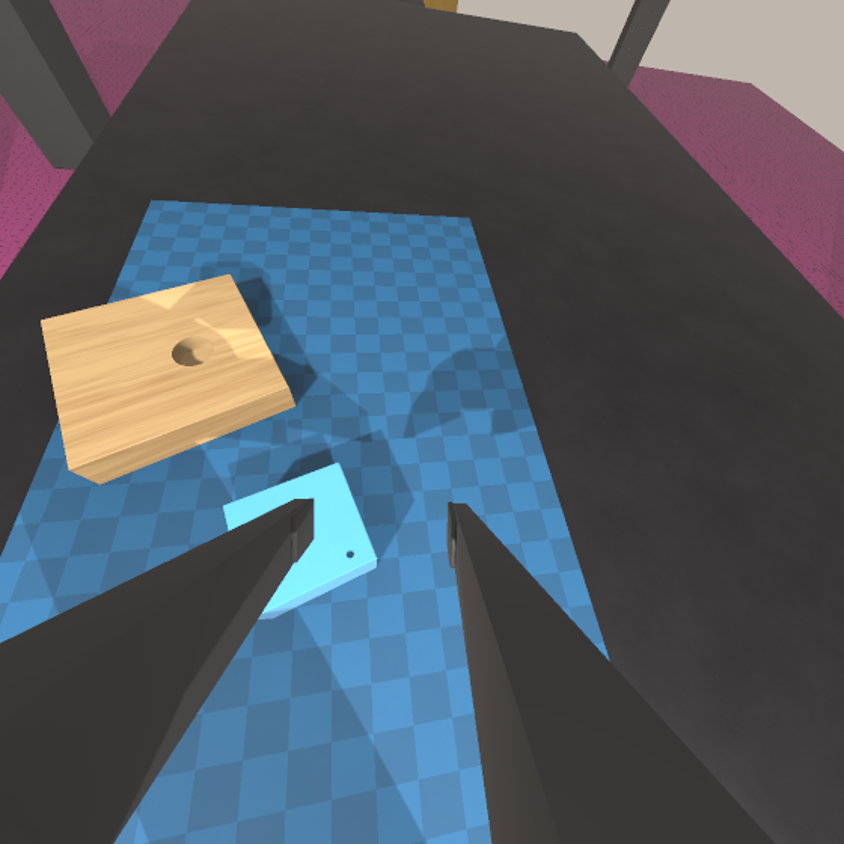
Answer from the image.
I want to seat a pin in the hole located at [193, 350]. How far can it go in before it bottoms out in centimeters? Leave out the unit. 1.2
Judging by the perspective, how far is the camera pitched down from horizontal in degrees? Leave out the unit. 60
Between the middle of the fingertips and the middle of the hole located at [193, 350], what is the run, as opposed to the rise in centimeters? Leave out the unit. 19.6
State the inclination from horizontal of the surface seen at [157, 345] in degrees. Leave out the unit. 0
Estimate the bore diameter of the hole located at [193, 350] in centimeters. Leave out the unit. 2.8
